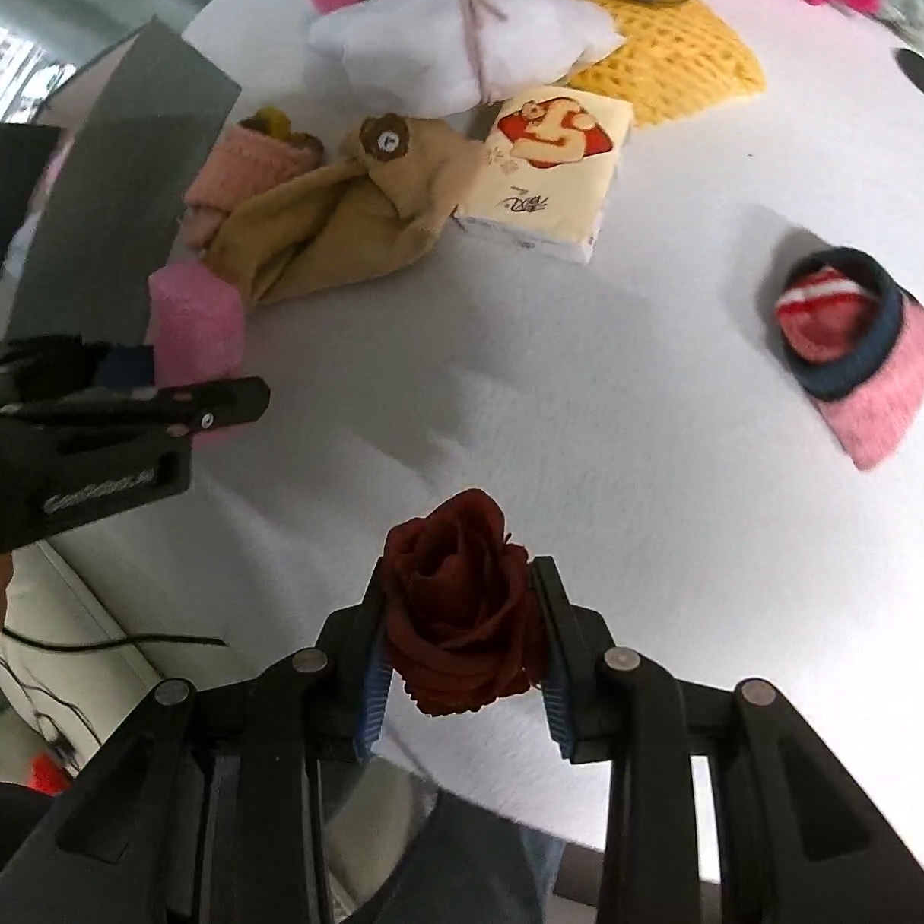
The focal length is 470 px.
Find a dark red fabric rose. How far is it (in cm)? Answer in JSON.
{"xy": [464, 620], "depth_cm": 9.3}
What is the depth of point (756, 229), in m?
0.149
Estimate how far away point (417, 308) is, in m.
0.189
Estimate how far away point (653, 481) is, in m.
0.164
